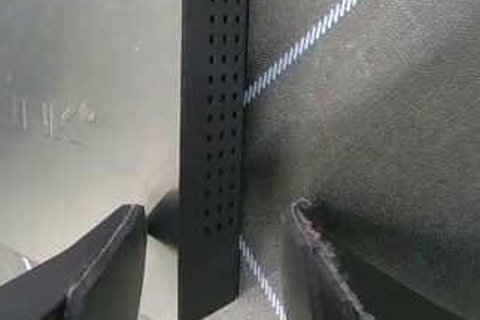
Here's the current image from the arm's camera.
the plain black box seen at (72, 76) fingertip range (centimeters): 5.5
